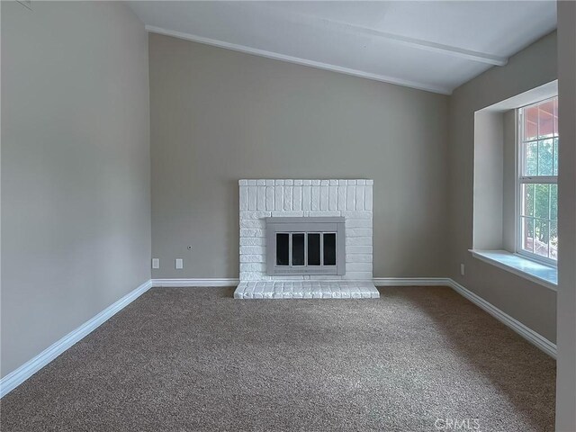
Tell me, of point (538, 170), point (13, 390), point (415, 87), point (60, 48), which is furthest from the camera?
point (415, 87)

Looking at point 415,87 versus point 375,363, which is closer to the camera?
point 375,363

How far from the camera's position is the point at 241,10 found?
3469mm

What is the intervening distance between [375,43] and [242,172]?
199cm

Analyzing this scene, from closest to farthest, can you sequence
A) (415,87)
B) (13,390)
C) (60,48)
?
(13,390), (60,48), (415,87)

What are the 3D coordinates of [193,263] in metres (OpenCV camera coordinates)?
(-1.12, 0.56, 4.62)

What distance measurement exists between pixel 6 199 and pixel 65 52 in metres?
1.25

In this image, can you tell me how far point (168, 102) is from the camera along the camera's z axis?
14.9 ft

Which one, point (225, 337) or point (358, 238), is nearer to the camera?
point (225, 337)

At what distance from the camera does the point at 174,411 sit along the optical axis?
2037mm

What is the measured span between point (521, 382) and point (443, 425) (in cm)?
74

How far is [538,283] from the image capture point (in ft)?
9.41

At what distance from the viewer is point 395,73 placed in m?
4.25

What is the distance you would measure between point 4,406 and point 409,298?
3.48 meters

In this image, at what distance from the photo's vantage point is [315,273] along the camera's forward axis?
4570 mm

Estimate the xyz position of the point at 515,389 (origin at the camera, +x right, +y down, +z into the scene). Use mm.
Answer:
(1309, 998, 2248)

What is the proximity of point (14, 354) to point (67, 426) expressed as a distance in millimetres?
710

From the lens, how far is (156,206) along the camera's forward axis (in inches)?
180

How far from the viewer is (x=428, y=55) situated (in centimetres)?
353

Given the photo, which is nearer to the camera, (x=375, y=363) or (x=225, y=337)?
(x=375, y=363)

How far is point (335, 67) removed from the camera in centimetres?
447

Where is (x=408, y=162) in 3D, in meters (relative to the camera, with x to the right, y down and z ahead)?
(1.41, -0.63, 4.59)

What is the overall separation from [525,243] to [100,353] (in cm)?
369
